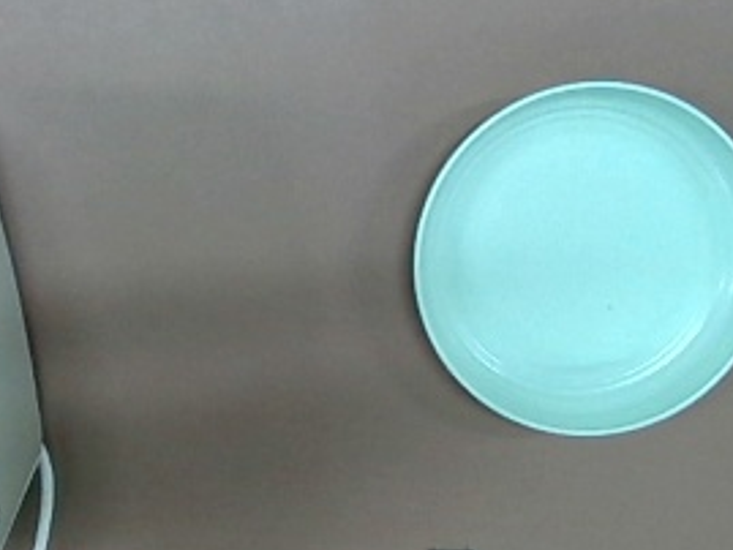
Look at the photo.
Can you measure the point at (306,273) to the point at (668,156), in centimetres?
21.3 centimetres

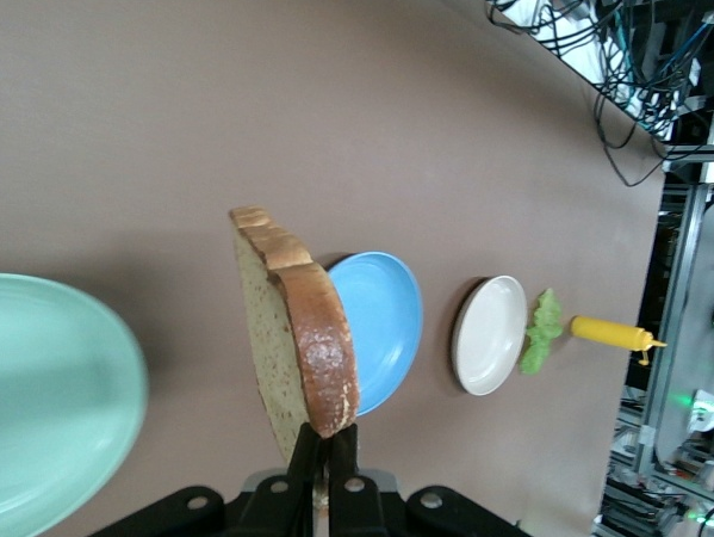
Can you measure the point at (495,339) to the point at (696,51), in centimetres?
92.2 centimetres

